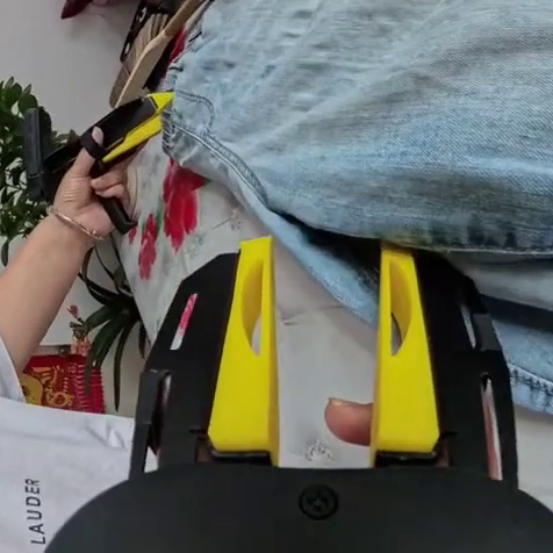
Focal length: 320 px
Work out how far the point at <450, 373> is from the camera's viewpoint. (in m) About 0.069 m.
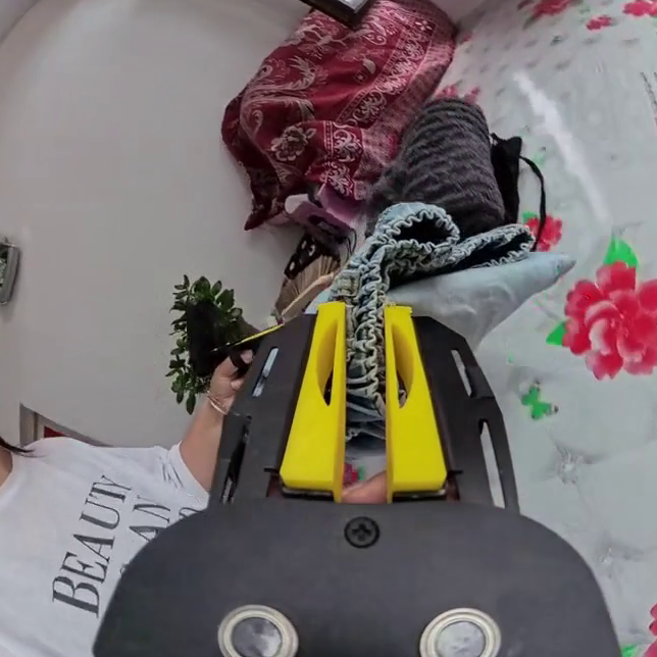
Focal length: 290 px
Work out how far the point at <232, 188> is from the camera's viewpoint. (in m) About 1.251 m.
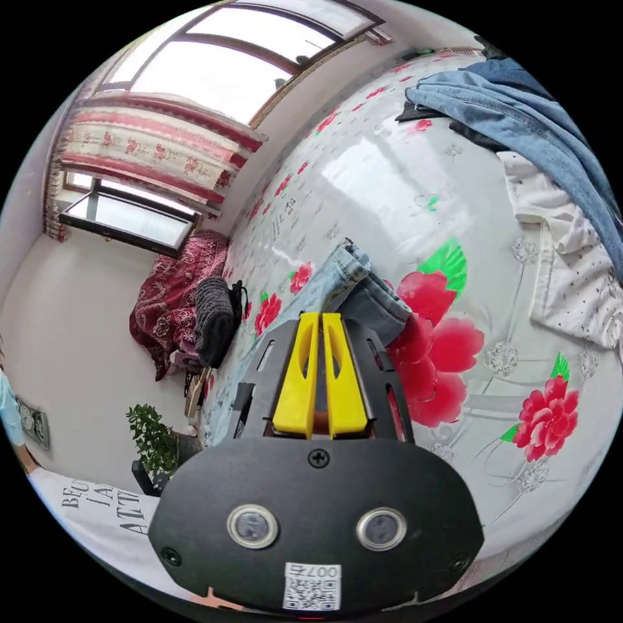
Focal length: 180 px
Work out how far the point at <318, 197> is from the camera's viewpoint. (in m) About 0.494 m.
